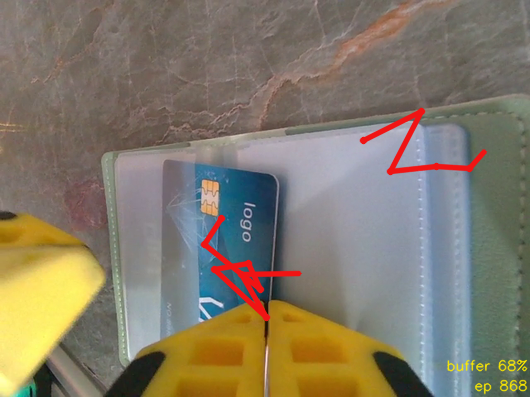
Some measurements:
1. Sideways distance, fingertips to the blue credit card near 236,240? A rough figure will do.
1 cm left
